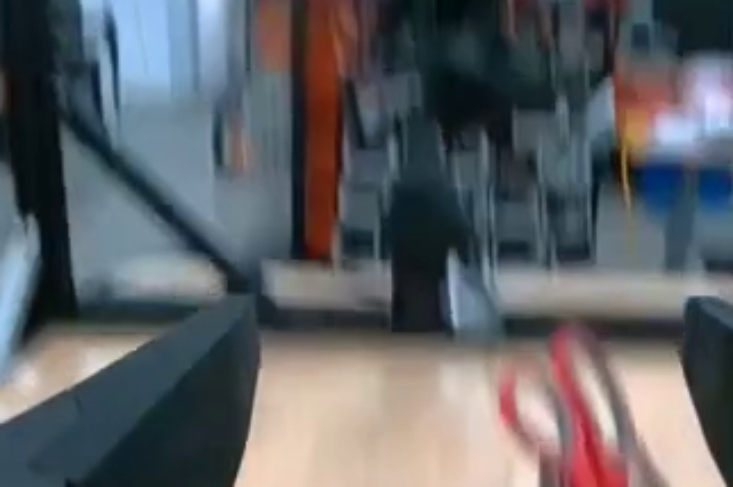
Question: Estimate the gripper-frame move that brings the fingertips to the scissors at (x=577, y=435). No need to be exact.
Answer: right: 0.08 metres, down: 0.18 metres, forward: 0.20 metres

